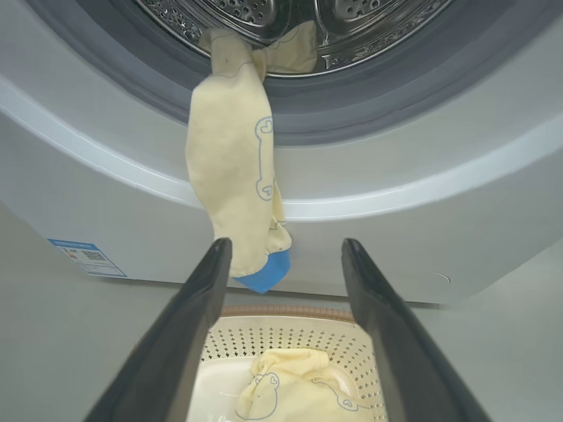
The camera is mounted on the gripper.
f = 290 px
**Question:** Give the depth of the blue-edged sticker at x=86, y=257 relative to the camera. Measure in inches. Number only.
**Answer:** 16.1

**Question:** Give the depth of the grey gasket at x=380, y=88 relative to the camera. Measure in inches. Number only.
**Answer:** 7.5

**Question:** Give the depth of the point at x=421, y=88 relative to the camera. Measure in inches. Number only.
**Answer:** 7.0

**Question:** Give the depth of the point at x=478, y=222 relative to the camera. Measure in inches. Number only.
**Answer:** 10.2

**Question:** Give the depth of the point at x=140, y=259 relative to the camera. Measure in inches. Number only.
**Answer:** 15.5

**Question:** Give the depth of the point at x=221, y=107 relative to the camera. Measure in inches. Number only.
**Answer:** 7.8

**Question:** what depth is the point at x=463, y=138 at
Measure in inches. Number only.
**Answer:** 8.1

